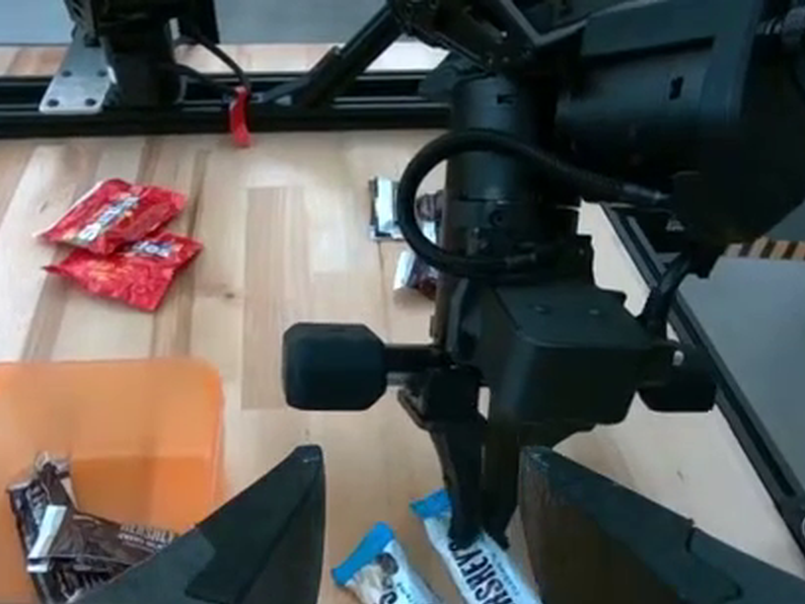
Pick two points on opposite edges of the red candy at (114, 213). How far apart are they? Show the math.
Actual span ≈ 8.7 cm
Opposite edges: (55, 243), (163, 189)
Apparent span = √((163 − 55)² + (243 − 189)²) = 121 px
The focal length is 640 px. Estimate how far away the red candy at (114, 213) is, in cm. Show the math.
Distance from the camera = focal length × actual span / apparent span = 640 × 8.7 / 121 = 46.0 cm
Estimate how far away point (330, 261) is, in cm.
44.3
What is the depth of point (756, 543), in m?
0.311
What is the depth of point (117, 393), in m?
0.302
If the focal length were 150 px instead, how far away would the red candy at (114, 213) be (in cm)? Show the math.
Distance from the camera = focal length × actual span / apparent span = 150 × 8.7 / 121 = 10.8 cm
